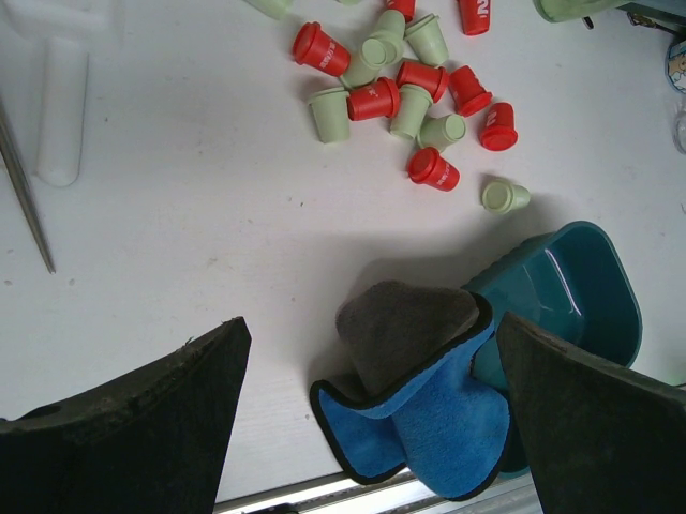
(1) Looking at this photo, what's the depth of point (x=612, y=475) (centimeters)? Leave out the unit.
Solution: 8
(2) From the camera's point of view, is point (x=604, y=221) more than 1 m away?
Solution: no
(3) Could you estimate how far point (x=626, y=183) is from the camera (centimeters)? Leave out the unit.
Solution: 53
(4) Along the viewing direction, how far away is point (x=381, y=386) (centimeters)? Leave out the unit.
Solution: 32
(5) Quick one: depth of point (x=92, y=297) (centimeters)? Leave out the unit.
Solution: 31
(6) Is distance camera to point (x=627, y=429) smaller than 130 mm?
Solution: yes
